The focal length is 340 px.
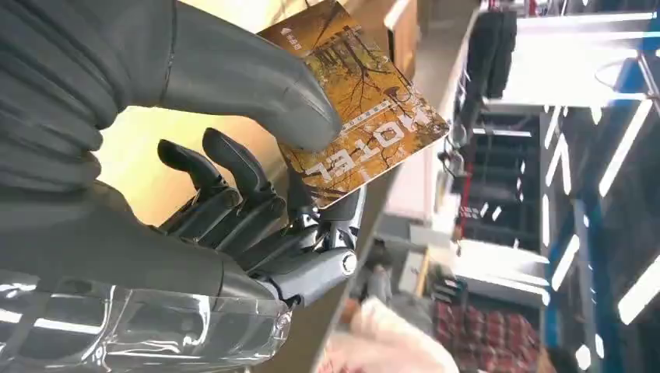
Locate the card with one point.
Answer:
(366,132)

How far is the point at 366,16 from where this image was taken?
0.644 m

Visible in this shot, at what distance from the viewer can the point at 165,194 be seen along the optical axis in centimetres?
42.0
